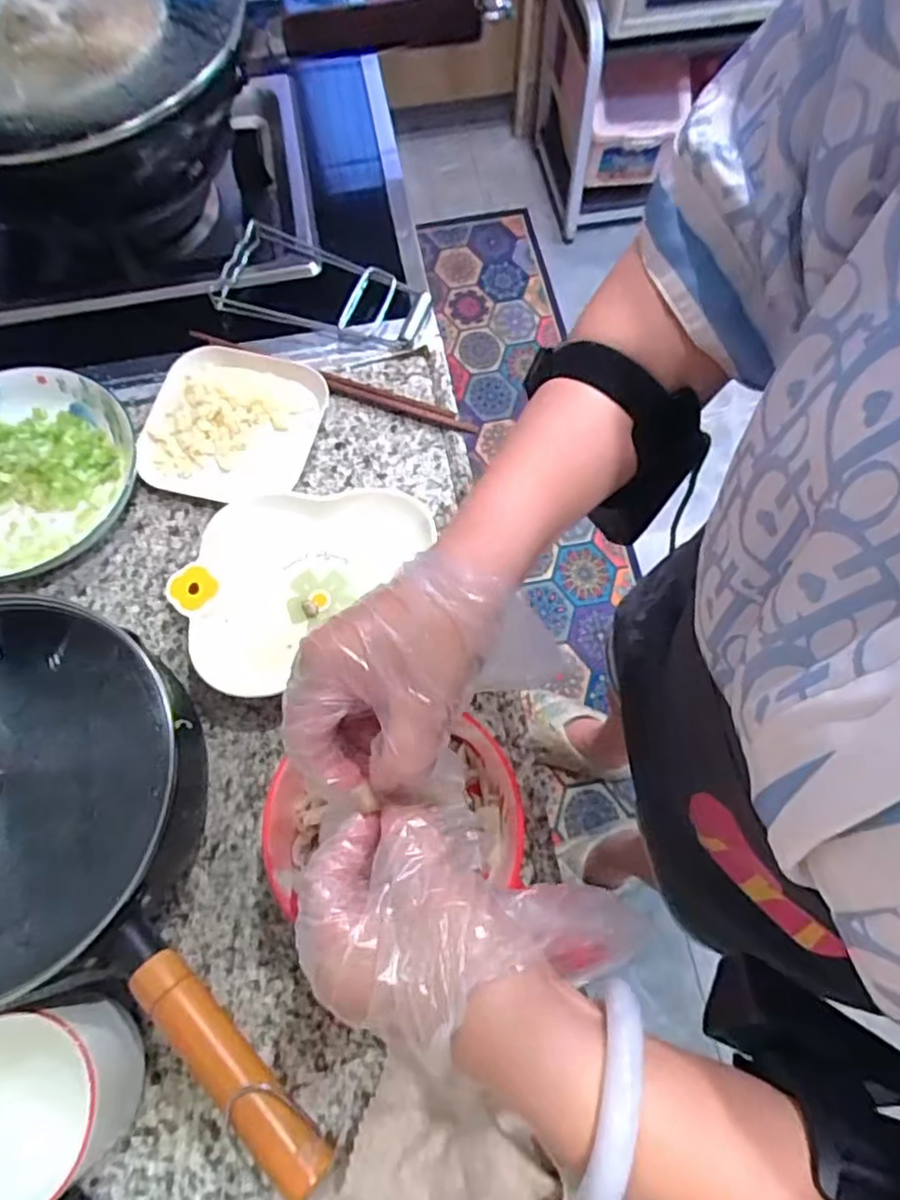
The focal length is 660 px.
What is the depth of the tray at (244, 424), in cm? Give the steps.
Edges: (143, 424), (320, 424)
True size ≈ 14.4 cm
Apparent size = 320 - 143 = 177 px
Depth = focal length * true size / apparent size = 660 * 14.4 / 177 = 53.7 cm
